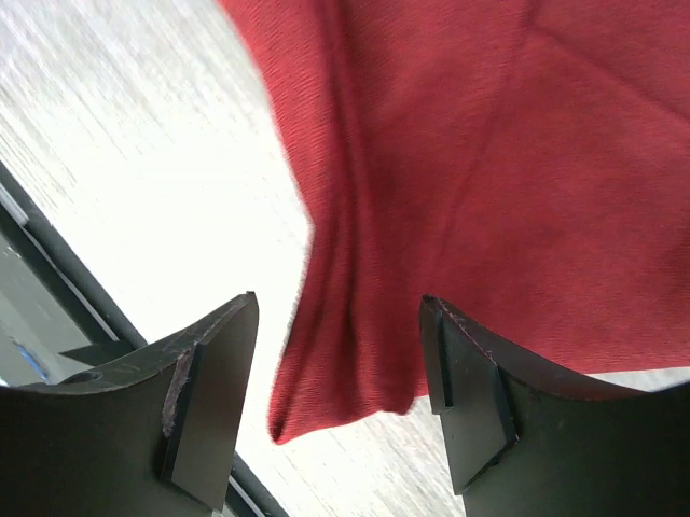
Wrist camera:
Pixel (142, 481) and pixel (380, 284): how much farther off is the second one in centimeters? Return JSON.

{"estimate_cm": 10.1}

What's the range from the camera to pixel (220, 293) in centimeters? Return JSON.

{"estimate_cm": 21.5}

How do pixel (138, 96) and pixel (605, 368) compare, which is closer to the camera? Return JSON.

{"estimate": "pixel (605, 368)"}

From where this photo was taken, how far away is pixel (440, 212) in centimeters? Return JSON.

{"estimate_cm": 16.2}

